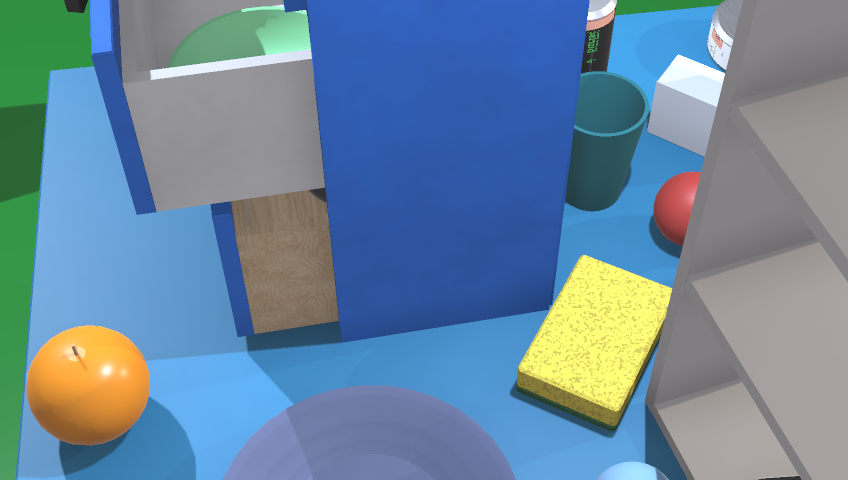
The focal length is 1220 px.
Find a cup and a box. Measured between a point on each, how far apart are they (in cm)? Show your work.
Cup: at (603, 151), depth ≈ 89.1 cm
Box: at (686, 104), depth ≈ 96.4 cm
Difference in the image plane ≈ 8.7 cm
Depth difference = 96.4 - 89.1 = 7.3 cm
Total distance = √(difference in the image plane² + depth difference²) = √(8.7² + 7.3²) = 11.4 cm
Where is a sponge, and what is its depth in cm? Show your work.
Pixel: (595, 342)
Edge pixels: (546, 316), (646, 365)
Apparent size = √((646 - 546)² + (365 - 316)²) = 111 px
True size ≈ 7.6 cm
Distance = focal length · true size / apparent size = 1220 · 7.6 / 111 = 83.5 cm
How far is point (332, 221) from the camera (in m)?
0.78
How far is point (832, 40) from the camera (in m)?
0.60
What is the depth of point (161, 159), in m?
0.72
